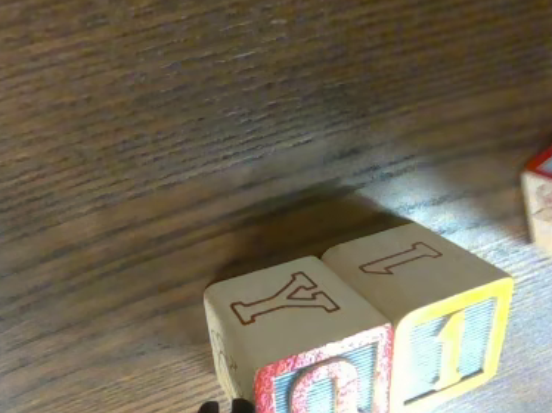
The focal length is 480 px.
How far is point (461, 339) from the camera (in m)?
0.107
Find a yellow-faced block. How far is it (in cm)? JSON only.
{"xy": [437, 289], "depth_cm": 10.3}
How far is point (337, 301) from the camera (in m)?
0.103
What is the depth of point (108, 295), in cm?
10.3
